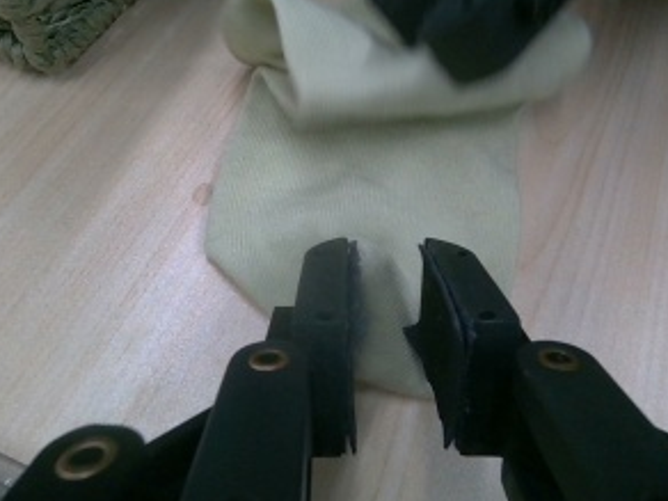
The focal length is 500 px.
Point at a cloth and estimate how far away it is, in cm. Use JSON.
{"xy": [369, 158], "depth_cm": 12.1}
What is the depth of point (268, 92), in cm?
13.1
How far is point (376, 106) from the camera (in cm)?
11.0
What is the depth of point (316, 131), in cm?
12.1
